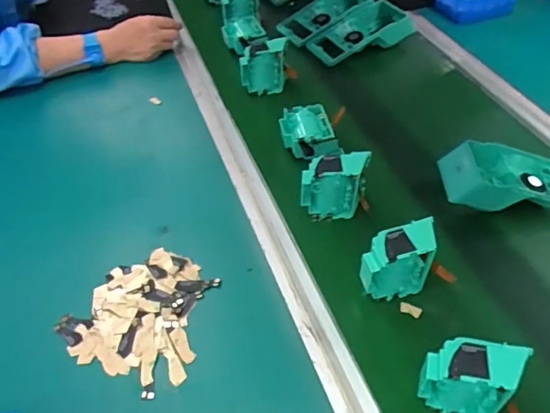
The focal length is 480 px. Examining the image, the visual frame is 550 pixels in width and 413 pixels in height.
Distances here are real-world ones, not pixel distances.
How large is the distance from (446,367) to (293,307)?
0.160m

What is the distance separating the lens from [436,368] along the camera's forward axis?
15.15 inches

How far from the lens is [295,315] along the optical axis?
478 millimetres

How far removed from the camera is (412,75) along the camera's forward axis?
802 mm

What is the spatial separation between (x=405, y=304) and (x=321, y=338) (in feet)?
0.316

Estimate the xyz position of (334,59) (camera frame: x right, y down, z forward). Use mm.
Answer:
(102, -252, 825)

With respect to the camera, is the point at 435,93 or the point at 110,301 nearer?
the point at 110,301

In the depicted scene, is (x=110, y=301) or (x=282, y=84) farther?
(x=282, y=84)

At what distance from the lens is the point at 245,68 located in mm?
727

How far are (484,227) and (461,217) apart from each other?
2.9cm

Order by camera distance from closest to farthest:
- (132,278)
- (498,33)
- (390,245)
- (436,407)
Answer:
(436,407)
(390,245)
(132,278)
(498,33)

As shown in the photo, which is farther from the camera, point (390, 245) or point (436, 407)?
point (390, 245)

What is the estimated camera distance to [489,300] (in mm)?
523

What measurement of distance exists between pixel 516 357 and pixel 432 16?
2.652 feet

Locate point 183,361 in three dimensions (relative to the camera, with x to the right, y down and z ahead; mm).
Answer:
(-85, 145, 454)

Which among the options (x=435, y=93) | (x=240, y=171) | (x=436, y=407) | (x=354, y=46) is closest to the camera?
(x=436, y=407)

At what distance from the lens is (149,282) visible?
20.14 inches

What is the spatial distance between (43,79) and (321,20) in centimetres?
49.7

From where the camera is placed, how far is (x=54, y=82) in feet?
2.535

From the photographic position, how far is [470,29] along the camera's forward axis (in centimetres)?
98.0

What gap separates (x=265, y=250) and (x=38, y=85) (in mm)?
484

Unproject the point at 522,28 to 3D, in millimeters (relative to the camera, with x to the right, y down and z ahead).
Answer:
(498, -358, 956)

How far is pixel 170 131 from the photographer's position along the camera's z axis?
2.425ft
